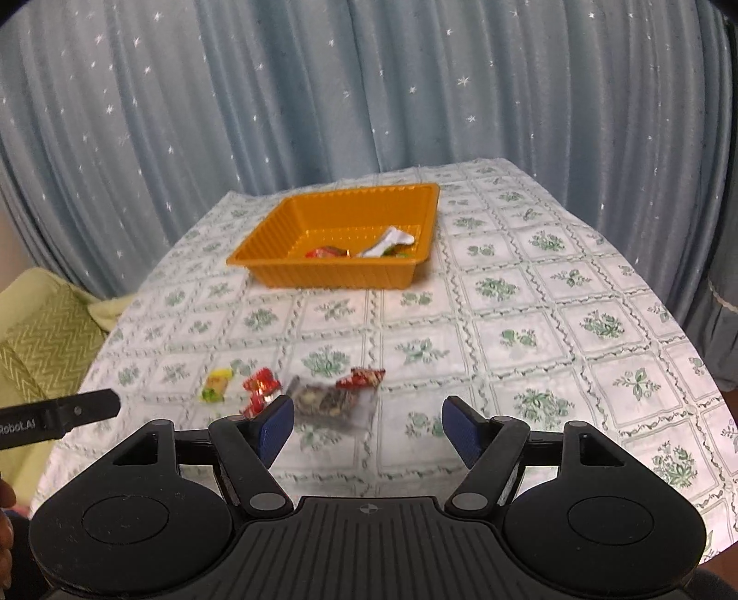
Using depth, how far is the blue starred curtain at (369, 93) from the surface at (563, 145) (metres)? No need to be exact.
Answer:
My estimate is 0.57 m.
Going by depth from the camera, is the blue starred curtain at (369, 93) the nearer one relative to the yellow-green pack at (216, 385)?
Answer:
no
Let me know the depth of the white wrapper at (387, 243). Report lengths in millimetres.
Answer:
Close to 475 mm.
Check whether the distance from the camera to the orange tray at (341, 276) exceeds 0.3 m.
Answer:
yes
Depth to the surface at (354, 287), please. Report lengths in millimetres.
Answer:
Around 446 mm.
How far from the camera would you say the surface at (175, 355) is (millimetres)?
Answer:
418 mm, roughly.
